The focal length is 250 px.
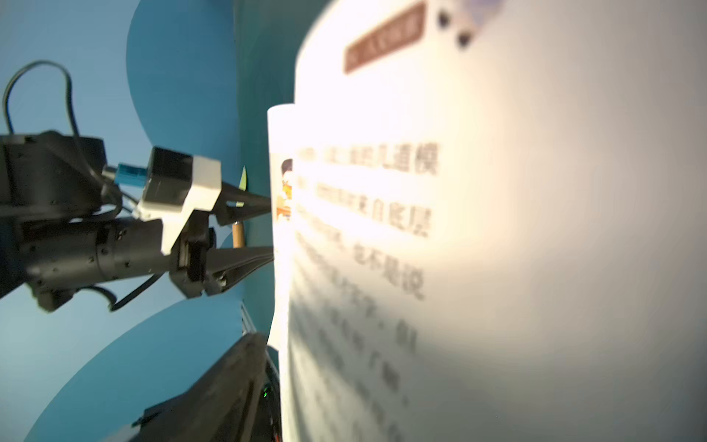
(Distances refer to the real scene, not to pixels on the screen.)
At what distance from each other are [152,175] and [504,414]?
23.9cm

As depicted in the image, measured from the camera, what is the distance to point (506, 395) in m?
0.082

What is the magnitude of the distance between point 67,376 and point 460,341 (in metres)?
0.749

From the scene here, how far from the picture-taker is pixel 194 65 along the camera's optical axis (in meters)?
0.534

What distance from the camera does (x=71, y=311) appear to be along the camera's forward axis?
1.527 feet

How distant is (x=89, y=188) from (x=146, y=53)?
17.05 inches

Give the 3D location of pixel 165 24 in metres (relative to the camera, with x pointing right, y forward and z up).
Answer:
(-0.381, 0.500, 0.353)

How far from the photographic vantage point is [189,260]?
23.0cm

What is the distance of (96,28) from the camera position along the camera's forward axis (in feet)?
1.467

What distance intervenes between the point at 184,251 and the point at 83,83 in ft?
1.575

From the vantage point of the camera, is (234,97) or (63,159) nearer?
(63,159)

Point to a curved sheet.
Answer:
[497,230]

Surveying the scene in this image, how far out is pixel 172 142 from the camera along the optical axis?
1.743 ft

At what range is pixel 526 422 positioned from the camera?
74 millimetres

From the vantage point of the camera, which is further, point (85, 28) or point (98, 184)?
point (85, 28)

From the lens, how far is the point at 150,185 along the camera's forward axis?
0.621 feet

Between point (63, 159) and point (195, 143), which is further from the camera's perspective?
point (195, 143)

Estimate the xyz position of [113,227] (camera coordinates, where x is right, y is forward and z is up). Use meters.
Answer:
(-0.209, 0.216, -0.013)
